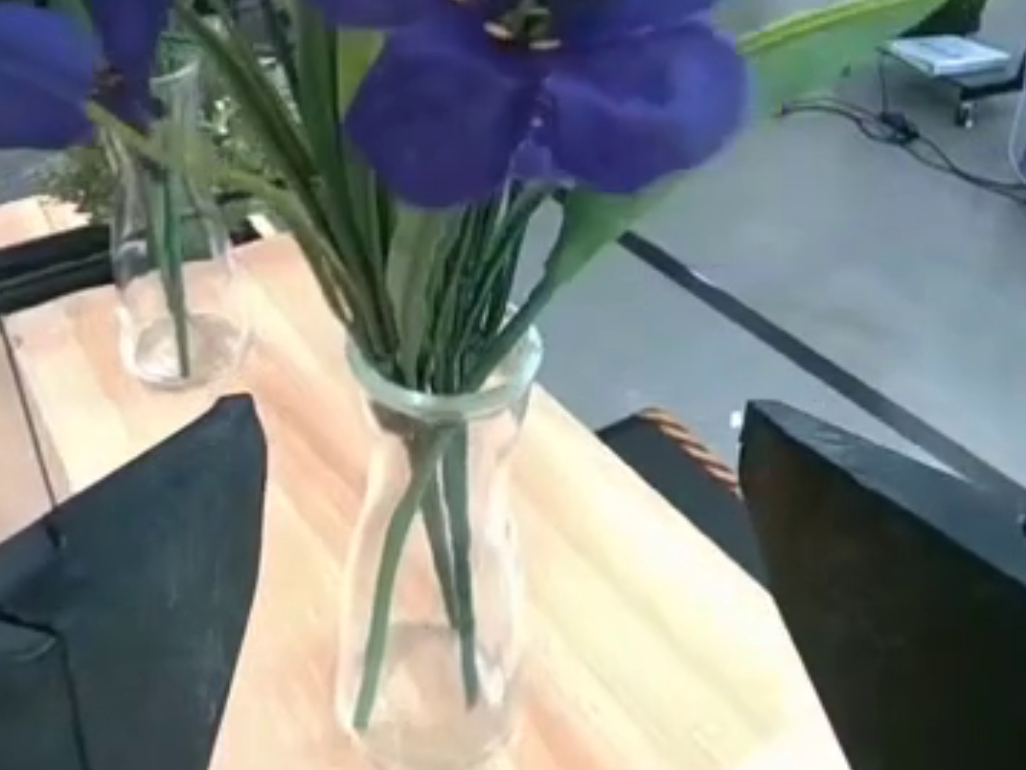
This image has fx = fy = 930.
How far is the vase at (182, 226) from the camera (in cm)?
38.7
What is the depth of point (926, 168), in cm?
269.7
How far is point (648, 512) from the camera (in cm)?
35.1
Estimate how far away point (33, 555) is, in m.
0.068
